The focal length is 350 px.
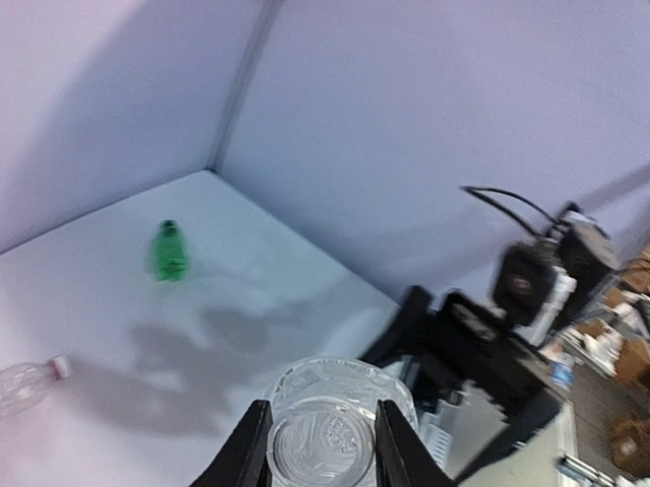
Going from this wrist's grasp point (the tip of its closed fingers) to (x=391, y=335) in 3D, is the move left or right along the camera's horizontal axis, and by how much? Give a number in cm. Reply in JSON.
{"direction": "right", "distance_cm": 4.5}

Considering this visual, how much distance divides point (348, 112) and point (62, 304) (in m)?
0.701

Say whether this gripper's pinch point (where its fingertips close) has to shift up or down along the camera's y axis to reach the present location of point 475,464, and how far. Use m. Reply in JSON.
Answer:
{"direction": "down", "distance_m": 0.073}

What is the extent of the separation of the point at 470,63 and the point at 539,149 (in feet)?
0.756

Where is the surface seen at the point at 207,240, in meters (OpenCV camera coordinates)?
(-0.247, 0.004, 0.718)

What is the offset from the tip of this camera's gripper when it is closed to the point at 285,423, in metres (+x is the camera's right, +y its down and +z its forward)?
(-0.011, 0.004, 0.002)

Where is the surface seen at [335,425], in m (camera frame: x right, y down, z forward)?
(0.004, 0.058, 0.097)

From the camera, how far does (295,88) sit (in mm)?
790

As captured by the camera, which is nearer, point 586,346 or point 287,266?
point 287,266

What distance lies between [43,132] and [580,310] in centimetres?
73.6

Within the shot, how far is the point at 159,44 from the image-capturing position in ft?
1.752

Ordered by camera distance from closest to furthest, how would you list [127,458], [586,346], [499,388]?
[499,388] → [127,458] → [586,346]

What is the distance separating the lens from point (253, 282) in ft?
2.249

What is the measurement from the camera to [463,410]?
0.640m

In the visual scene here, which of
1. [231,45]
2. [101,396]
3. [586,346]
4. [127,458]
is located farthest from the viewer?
[586,346]

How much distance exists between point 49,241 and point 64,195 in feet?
0.312

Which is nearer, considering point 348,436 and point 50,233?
point 348,436

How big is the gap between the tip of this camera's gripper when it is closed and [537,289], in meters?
0.141

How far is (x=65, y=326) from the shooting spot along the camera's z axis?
1.390 feet

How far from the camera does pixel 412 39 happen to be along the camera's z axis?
0.636 meters

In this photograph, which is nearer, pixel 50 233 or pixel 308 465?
pixel 308 465

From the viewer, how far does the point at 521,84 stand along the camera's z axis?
0.579 m

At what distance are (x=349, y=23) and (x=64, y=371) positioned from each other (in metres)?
0.846

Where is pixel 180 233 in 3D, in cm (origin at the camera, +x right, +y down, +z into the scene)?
(-27.8, -1.0, 63.8)

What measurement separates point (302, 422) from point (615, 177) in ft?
2.640

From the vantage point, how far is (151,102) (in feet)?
2.029

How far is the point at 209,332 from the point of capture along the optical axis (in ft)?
1.810
